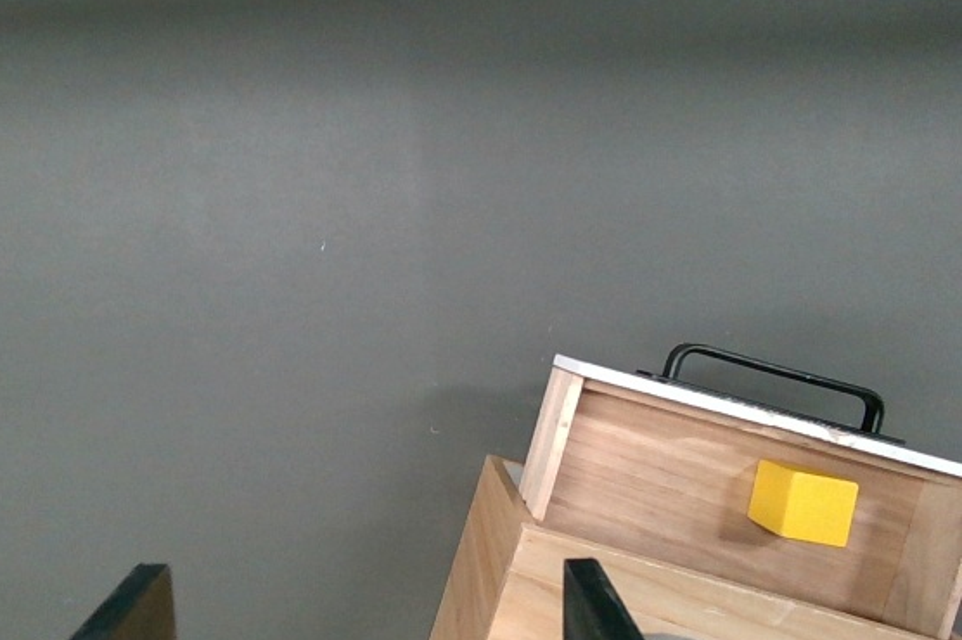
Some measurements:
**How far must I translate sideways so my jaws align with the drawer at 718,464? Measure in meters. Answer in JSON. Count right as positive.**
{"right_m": 0.248}

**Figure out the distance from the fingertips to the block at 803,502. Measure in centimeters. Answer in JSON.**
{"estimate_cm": 42.5}

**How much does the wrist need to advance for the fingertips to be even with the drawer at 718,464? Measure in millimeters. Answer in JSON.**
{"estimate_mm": 353}

